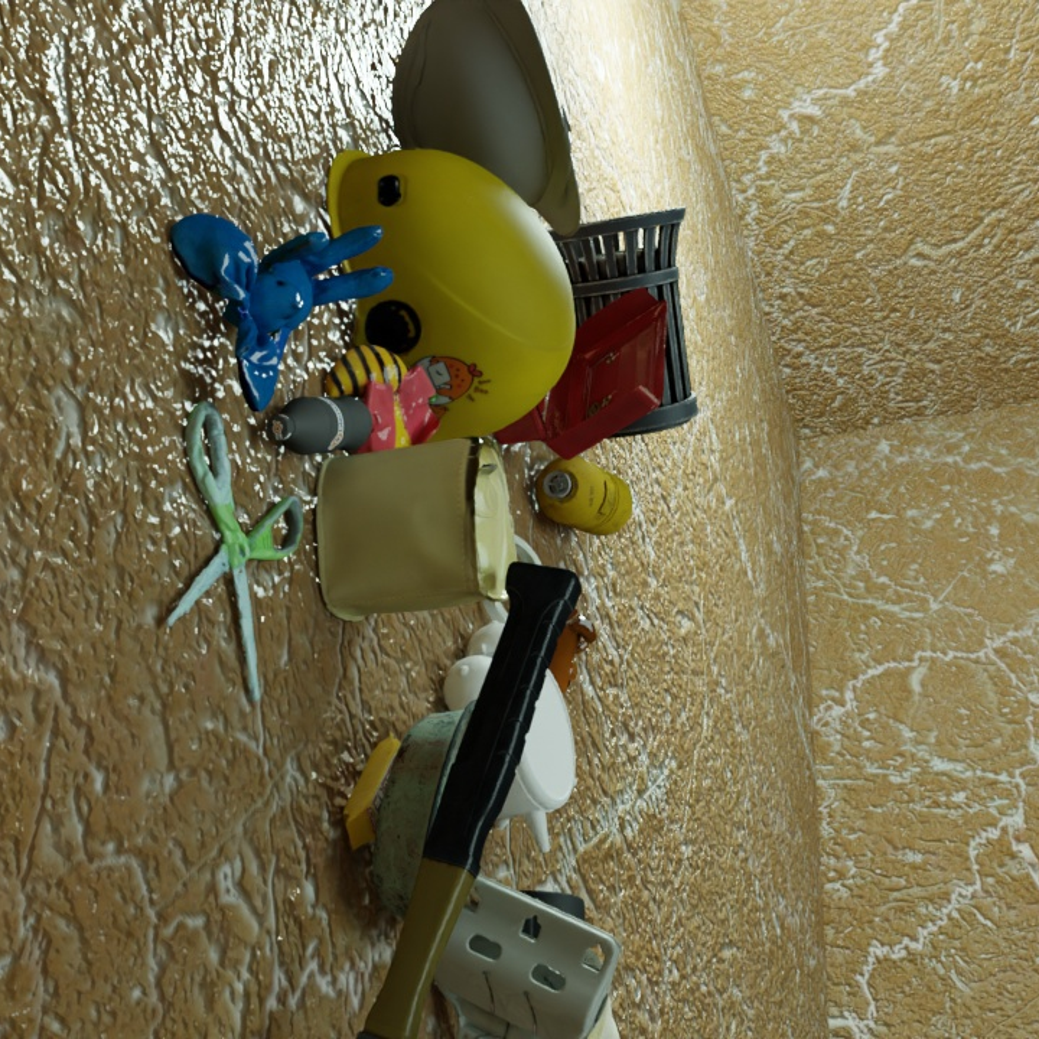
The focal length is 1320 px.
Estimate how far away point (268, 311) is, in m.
0.755
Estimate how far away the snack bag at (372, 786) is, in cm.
86.7
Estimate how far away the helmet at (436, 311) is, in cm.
100.1
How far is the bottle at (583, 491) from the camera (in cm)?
134.1
